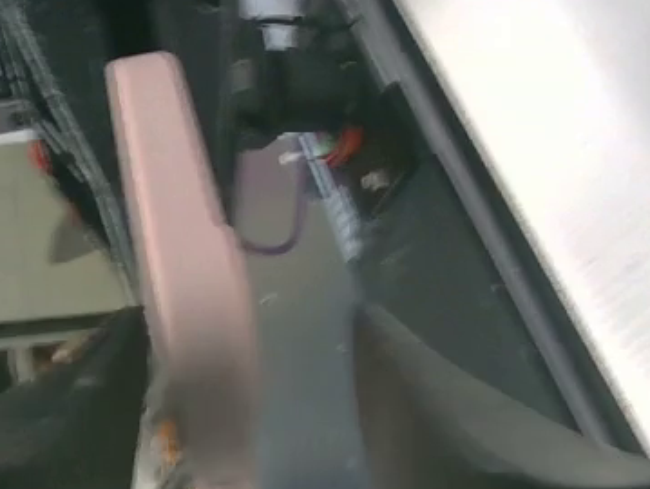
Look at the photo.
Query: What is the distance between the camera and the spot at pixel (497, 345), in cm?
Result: 42.0 centimeters.
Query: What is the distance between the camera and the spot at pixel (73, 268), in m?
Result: 2.886 meters.
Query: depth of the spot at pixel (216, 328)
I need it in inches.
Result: 4.3 inches.
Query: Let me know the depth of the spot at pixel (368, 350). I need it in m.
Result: 0.126 meters.
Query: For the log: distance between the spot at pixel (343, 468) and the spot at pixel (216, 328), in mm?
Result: 506 millimeters.
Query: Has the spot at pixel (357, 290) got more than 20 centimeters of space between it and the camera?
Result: Yes.
